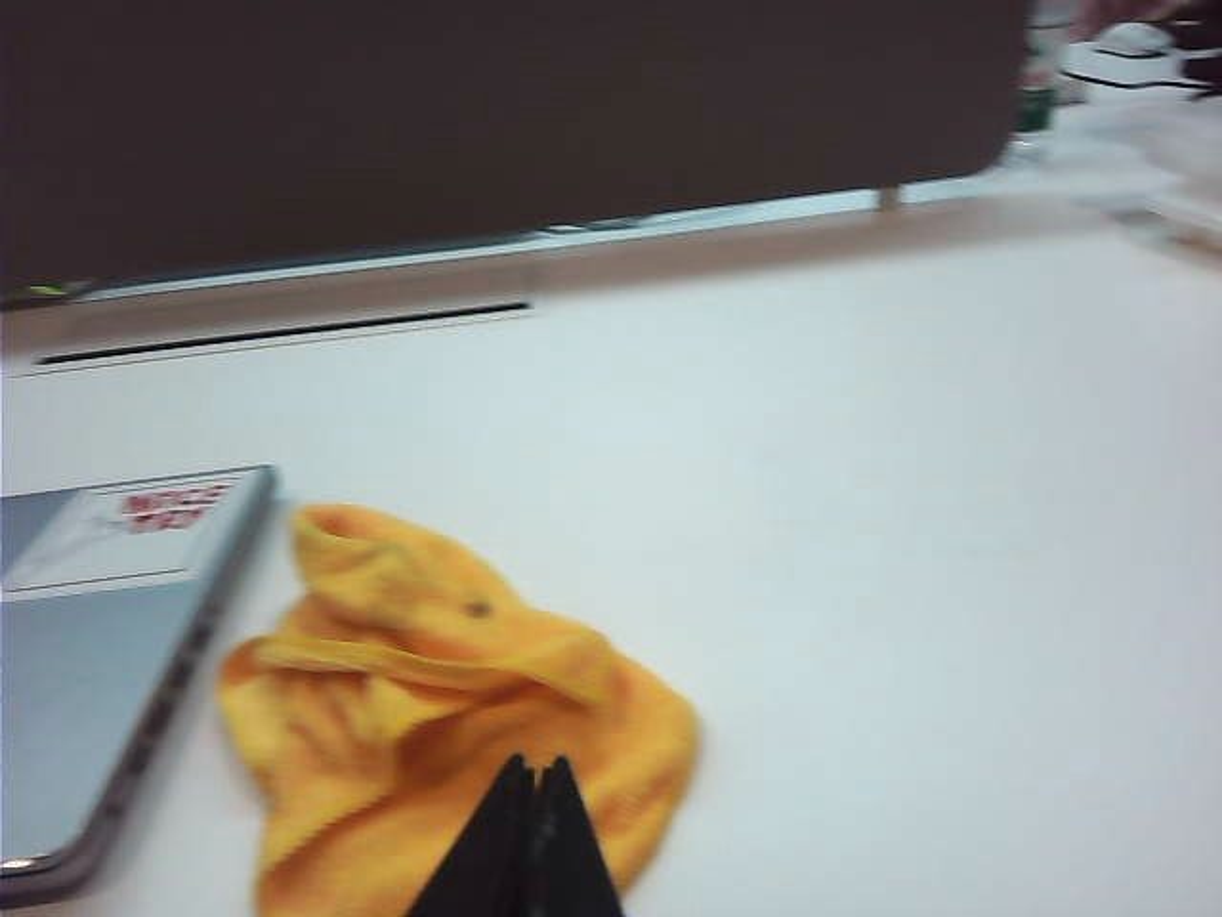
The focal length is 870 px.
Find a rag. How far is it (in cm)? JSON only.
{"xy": [440, 738], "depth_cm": 27.7}
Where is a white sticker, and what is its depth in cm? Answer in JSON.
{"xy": [149, 512], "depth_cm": 41.7}
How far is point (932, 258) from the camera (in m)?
0.650
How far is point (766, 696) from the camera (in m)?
0.308
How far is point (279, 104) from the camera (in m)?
0.666
